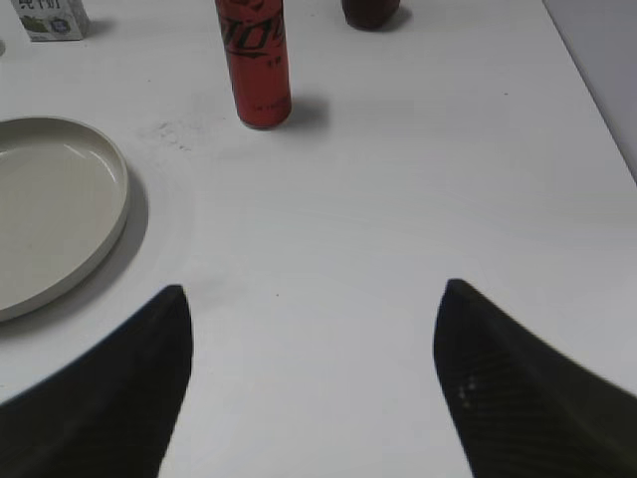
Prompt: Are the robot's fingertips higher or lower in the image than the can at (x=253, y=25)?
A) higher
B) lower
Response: B

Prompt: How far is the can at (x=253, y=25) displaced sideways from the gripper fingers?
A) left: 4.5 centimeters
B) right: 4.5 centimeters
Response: A

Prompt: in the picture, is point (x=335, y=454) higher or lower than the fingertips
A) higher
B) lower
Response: B

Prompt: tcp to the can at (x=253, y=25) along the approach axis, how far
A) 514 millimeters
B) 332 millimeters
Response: B

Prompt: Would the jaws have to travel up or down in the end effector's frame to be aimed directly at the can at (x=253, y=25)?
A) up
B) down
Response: A

